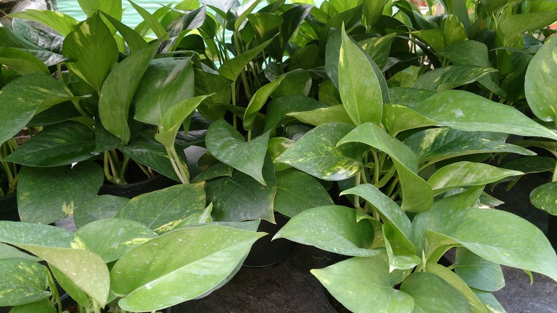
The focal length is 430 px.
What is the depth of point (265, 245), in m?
0.75
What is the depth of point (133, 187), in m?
0.74
